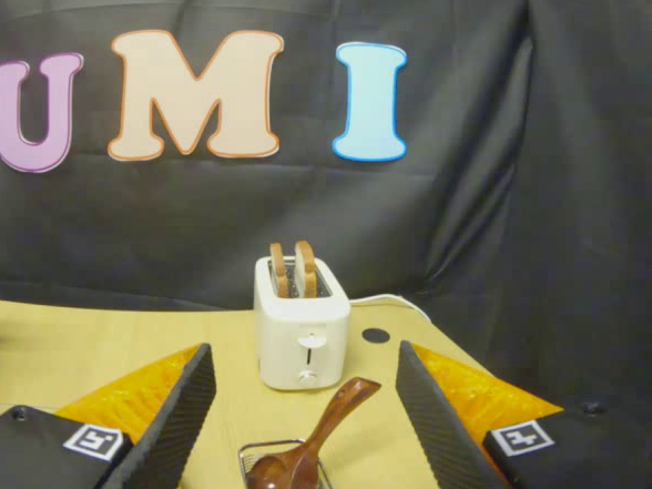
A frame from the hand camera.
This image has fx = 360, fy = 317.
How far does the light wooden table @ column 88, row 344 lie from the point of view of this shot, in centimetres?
52.6

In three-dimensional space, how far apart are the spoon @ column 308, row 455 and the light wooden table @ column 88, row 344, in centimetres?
47.4

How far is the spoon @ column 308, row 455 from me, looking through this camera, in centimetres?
30.1

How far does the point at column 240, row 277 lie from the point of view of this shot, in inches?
32.9

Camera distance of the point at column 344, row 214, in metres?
0.823

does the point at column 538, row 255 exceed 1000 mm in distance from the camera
Nope

